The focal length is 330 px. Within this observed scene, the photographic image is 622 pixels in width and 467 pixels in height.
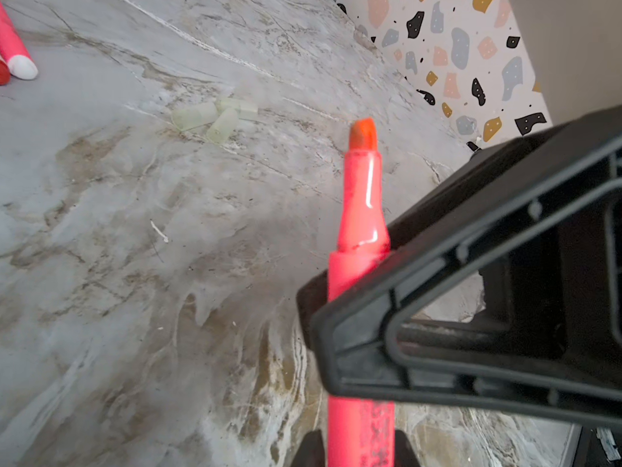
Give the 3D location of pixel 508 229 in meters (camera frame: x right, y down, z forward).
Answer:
(0.039, -0.001, 0.062)

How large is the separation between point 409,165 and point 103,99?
31.0cm

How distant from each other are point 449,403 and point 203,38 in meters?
0.433

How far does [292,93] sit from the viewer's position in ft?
1.354

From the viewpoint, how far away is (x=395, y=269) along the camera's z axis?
0.062m

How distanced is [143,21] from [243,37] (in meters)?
0.107

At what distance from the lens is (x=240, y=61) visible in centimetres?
40.5

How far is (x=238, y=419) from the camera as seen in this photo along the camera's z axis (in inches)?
7.37

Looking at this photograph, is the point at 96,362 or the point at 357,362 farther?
the point at 96,362

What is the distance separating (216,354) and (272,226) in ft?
0.348

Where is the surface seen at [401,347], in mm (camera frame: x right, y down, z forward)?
(18, 21, 64)

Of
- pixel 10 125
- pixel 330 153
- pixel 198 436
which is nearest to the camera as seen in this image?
pixel 198 436

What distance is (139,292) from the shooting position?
0.212 meters

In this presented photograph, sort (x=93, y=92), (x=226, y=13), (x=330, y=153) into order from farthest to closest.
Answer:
(x=226, y=13) > (x=330, y=153) > (x=93, y=92)

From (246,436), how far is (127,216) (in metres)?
0.149

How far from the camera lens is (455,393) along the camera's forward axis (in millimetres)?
63

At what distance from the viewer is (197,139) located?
30.6 cm

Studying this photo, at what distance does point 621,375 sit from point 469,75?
24.57 inches

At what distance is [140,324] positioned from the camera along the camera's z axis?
0.662ft

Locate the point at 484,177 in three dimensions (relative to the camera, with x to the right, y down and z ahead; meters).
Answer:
(0.049, -0.015, 0.090)

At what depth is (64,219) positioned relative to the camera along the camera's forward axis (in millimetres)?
224

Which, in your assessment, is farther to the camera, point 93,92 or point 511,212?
point 93,92

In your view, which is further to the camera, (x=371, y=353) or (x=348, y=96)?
(x=348, y=96)
